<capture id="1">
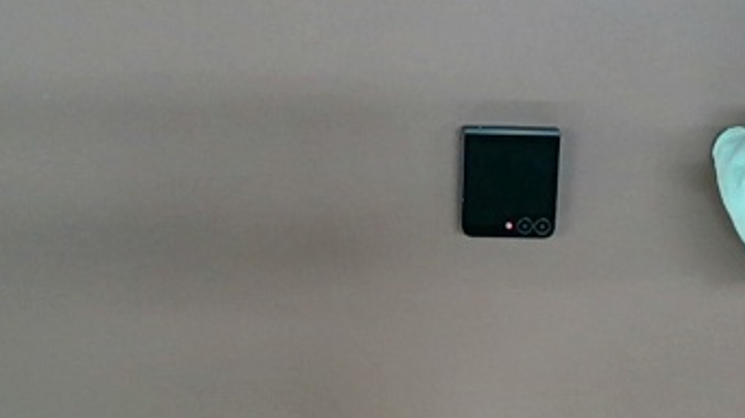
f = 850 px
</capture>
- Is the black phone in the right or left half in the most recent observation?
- right
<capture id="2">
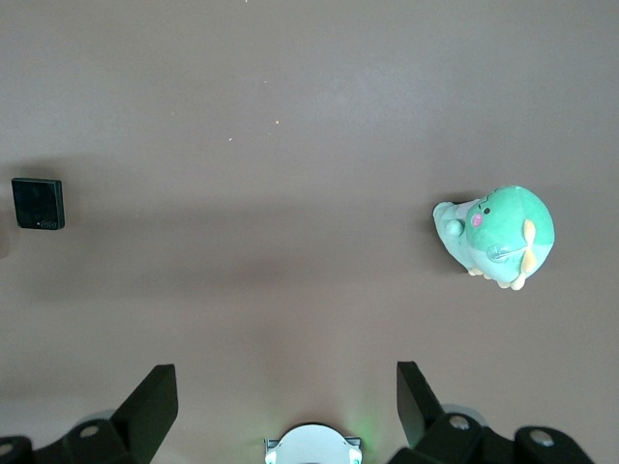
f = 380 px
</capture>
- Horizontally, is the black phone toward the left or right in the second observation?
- left
